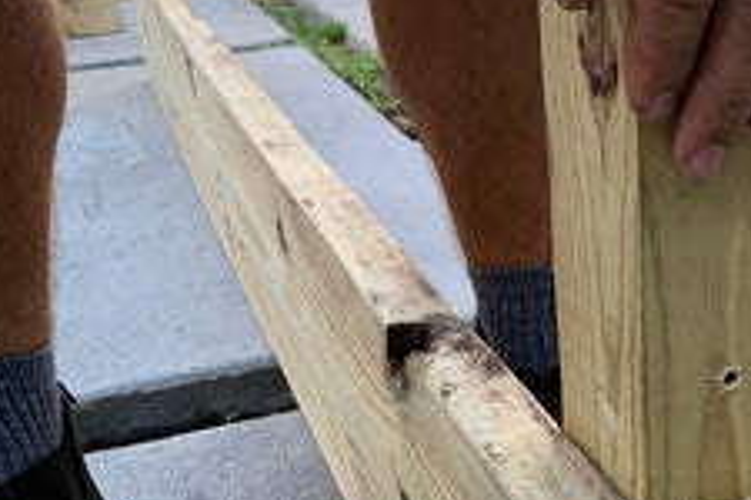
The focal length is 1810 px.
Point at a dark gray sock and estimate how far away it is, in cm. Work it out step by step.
Pixel: (519, 315)
Endpoints: (498, 268), (542, 375)
Size in pixels = sqrt((542 - 498)**2 + (375 - 268)**2) = 116 px
Physical size ~ 6.7 cm
Distance from the camera = focal length * physical size / size in pixels = 1810 * 6.7 / 116 = 104.5 cm
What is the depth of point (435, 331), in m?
0.802
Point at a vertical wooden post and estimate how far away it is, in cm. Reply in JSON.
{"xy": [709, 278], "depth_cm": 62.6}
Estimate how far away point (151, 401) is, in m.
1.323
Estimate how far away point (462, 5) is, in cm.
103.2
